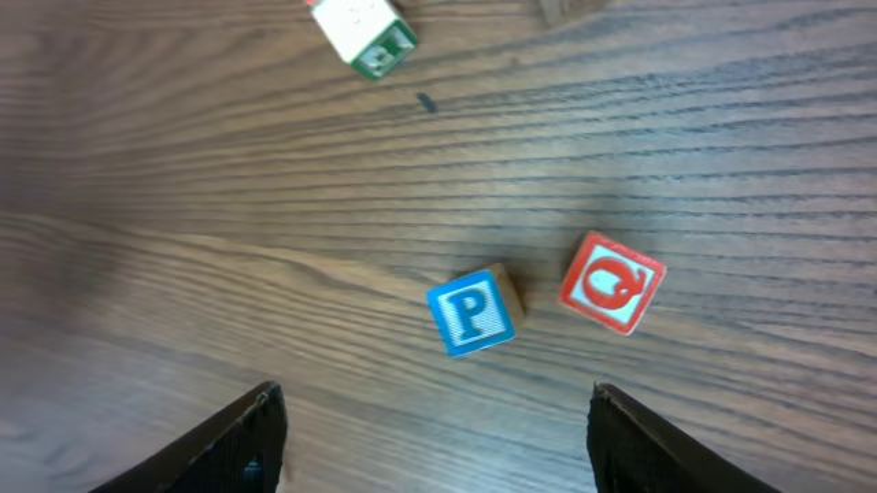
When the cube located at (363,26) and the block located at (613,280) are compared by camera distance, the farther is the cube.
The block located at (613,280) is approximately 2.9 cm in width.
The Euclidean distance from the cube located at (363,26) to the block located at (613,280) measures 14.4 cm.
